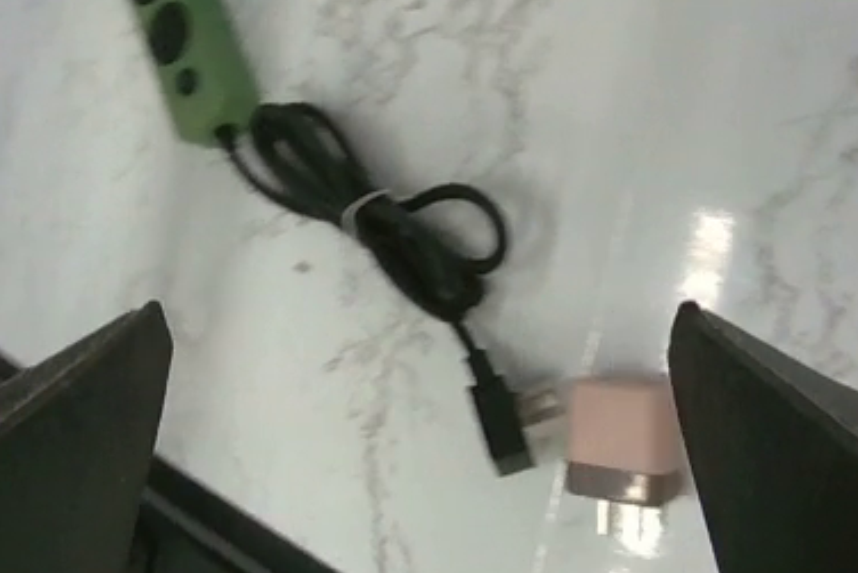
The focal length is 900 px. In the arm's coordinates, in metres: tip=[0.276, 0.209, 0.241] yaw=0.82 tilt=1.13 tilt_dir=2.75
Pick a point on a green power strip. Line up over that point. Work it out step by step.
Green power strip: pixel (206, 76)
Where the gripper would land: (787, 329)
Offset right in the image ≈ -0.290 m
Offset up in the image ≈ 0.140 m
Image right, in the arm's axes = (cos(yaw), sin(yaw)) = (cos(0.82), sin(0.82)) = (0.682, 0.731)
Image up, in the arm's axes = (-sin(yaw), cos(yaw)) = (-0.731, 0.682)
Move = offset right × image right + offset up × image up = -0.290 × (0.682, 0.731) + 0.140 × (-0.731, 0.682) = (-0.300, -0.117) m
Target = tip + move = (0.276, 0.209) + (-0.300, -0.117) = (-0.024, 0.092) m
Length of the move = √((-0.300)² + (-0.117)²) = 0.322 m
Already lined up (within 0.02 m)? 0.322 ≥ 0.02, so no
